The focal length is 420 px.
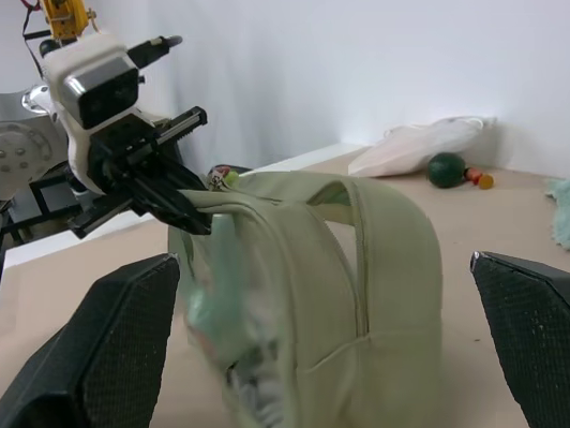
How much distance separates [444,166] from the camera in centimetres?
66.5

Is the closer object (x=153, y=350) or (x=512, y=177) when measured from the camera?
(x=153, y=350)

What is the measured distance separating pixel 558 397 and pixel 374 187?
18.1 centimetres

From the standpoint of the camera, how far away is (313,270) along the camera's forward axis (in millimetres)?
222

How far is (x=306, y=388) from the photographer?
0.716ft

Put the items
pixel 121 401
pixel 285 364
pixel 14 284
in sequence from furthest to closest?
pixel 14 284 > pixel 285 364 > pixel 121 401

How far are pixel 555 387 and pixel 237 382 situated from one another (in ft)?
0.82

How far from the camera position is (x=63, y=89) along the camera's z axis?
9.69 inches

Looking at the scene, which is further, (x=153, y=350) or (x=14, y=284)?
(x=14, y=284)

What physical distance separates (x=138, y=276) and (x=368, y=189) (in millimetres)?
180

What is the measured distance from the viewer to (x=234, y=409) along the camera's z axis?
30.5 cm

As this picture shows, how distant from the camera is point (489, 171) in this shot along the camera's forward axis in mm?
704

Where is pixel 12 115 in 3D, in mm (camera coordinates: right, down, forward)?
(-192, -69, 296)

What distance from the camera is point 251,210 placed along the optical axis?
232 mm

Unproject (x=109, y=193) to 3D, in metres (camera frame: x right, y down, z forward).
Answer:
(-0.120, -0.014, 0.290)

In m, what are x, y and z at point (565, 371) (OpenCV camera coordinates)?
(0.046, 0.026, 0.068)

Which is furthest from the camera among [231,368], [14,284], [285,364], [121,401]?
[14,284]

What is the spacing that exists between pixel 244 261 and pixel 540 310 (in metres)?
0.19

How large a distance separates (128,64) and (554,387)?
0.845 ft

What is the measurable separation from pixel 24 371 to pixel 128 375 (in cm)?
1.5

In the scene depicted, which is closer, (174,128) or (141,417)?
(141,417)

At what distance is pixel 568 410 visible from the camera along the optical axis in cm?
6.8

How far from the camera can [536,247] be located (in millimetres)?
458
